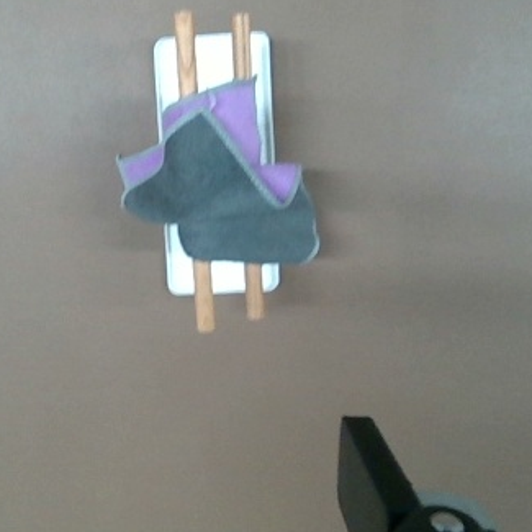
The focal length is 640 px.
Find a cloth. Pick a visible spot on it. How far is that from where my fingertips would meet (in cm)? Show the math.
Where the fingertips would meet: pixel (155, 451), depth ~ 16.4 cm
Cloth: pixel (239, 208), depth ~ 46.3 cm
Forward = object depth - fingertip depth = 46.3 - 16.4 = 29.9 cm
Right of the fingertips ~ 4.3 cm
Down from the fingertips ~ -6.4 cm
Total distance = sqrt(forward**2 + right**2 + down**2) = sqrt(29.9**2 + 4.3**2 + (-6.4)**2) = 30.9 cm
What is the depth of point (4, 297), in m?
0.629
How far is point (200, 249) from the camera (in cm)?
47.3
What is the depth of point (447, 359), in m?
0.615
